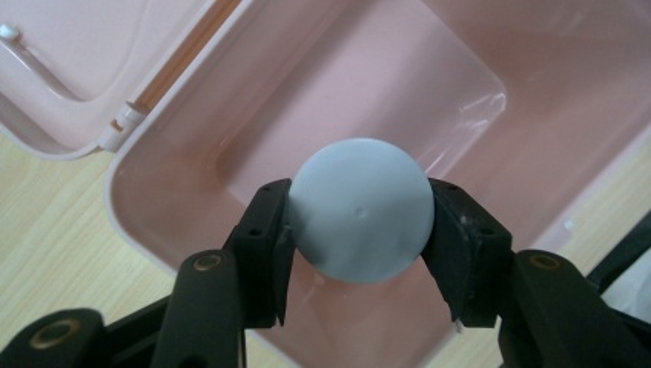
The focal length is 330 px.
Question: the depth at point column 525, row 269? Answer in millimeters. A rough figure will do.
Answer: 66 mm

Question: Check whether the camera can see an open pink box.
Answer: yes

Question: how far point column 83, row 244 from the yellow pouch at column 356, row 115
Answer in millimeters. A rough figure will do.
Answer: can't see any yellow pouch

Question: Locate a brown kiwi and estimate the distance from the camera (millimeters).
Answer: no brown kiwi in view

